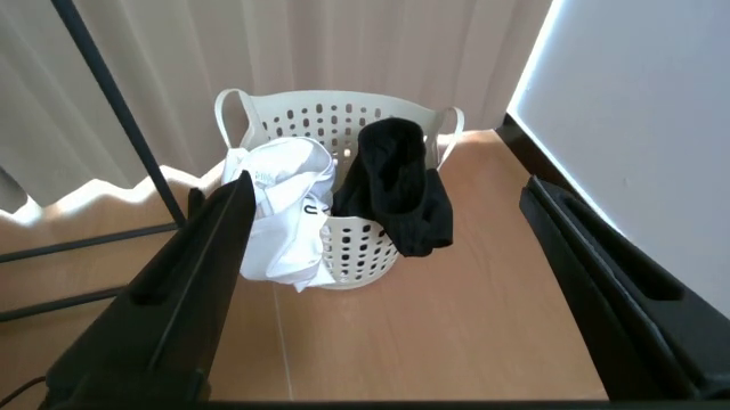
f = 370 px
Q1. Estimate the true distance between the spot at pixel (112, 160) and the spot at pixel (491, 33).
A. 1.061 m B. 0.729 m
A1. A

Q2. Please estimate how far the spot at pixel (634, 119) lies from the spot at pixel (494, 137).
A. 0.478 m B. 0.107 m C. 0.226 m
A2. A

Q3. From this vantage point, how far off is the spot at pixel (112, 160)?
A. 3.695 m B. 1.872 m C. 0.948 m D. 0.480 m
A3. C

Q4. If you stretched a string from the spot at pixel (549, 47) straight to the spot at pixel (500, 256), how long would it be?
A. 0.619 m B. 0.254 m C. 0.397 m
A4. A

Q5. Find the distance between the spot at pixel (257, 303) and the camera.
A. 0.843 m B. 1.450 m
A5. A

Q6. Which is closer to where the photo was taken from, the spot at pixel (634, 119) or the spot at pixel (494, 137)?
A. the spot at pixel (494, 137) B. the spot at pixel (634, 119)
A6. B

Q7. Tell me the distance between the camera and the spot at pixel (491, 33).
A. 0.510 m B. 0.258 m C. 1.009 m
A7. C

